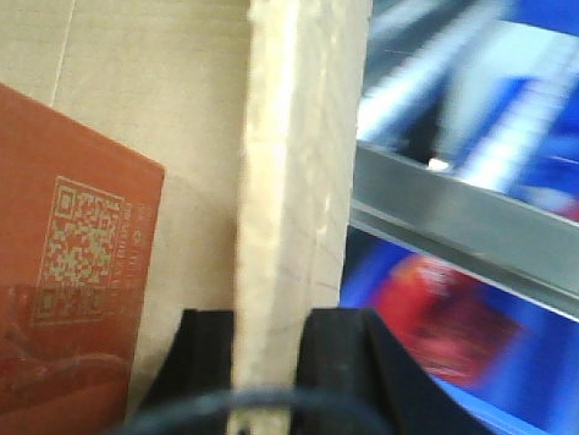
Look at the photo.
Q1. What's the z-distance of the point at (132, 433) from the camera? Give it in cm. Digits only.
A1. 7.8

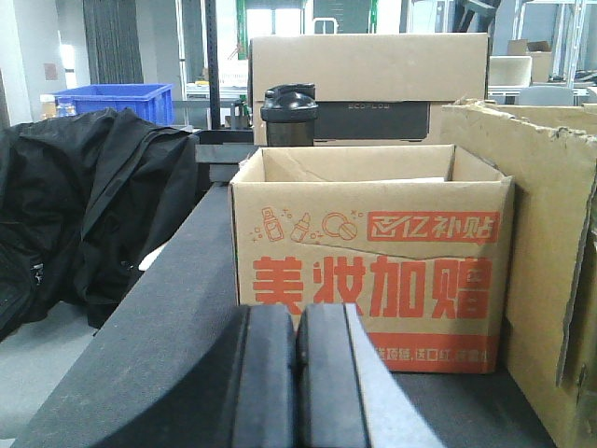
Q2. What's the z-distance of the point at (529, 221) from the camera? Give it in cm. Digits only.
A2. 31.8

